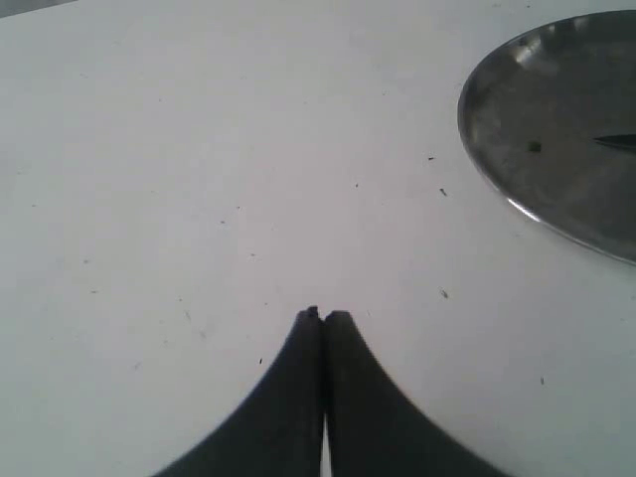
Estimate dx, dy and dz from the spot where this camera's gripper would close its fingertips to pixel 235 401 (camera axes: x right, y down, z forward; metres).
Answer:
(-0.039, 0.053, 0.105)

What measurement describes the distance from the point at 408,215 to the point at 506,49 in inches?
6.69

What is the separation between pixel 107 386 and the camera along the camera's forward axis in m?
0.239

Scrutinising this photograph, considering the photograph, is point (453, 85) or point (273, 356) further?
point (453, 85)

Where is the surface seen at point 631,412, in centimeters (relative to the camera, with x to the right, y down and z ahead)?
(12.7, 7.9, 19.9)

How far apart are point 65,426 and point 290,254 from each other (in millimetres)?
137

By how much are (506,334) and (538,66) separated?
220mm

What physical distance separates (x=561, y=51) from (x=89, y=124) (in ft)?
1.236

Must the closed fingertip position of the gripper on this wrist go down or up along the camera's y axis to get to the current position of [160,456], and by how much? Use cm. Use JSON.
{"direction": "down", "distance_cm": 7.1}

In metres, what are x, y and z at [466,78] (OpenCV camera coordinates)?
(0.118, -0.109, 0.387)

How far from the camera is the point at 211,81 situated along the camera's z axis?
441mm

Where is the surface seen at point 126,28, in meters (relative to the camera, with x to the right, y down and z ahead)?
(-0.213, -0.211, 0.554)

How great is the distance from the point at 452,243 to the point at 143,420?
0.179 metres

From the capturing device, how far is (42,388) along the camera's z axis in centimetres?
24.3

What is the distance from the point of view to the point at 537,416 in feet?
0.665

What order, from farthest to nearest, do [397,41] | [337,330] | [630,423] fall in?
[397,41]
[630,423]
[337,330]

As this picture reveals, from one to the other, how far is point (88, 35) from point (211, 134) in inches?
11.09

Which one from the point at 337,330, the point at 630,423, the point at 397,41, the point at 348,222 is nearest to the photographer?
the point at 337,330

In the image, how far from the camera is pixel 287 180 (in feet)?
1.081

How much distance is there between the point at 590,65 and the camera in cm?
34.9

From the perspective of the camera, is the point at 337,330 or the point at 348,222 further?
the point at 348,222

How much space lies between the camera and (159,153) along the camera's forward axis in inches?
14.65

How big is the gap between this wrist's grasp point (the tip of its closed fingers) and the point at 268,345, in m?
0.129

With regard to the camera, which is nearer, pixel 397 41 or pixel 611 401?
pixel 611 401

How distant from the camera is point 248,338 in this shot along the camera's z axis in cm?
24.7

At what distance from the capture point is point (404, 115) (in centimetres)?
36.4

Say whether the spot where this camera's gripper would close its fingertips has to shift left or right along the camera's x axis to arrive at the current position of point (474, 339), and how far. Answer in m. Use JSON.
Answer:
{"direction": "right", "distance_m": 0.072}
